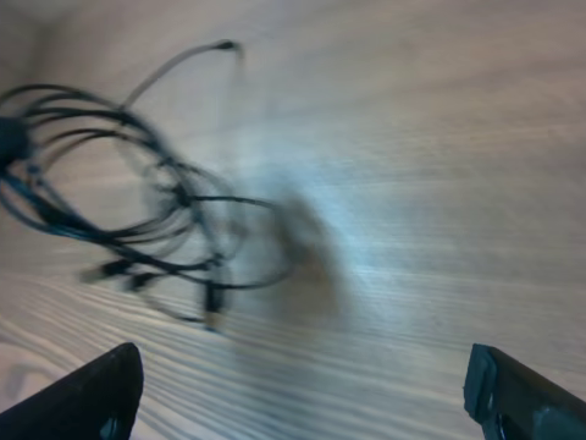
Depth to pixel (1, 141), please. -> About 9.0 inches.
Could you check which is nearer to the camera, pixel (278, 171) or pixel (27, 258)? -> Pixel (278, 171) is closer to the camera.
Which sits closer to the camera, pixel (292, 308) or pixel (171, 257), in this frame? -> Pixel (292, 308) is closest.
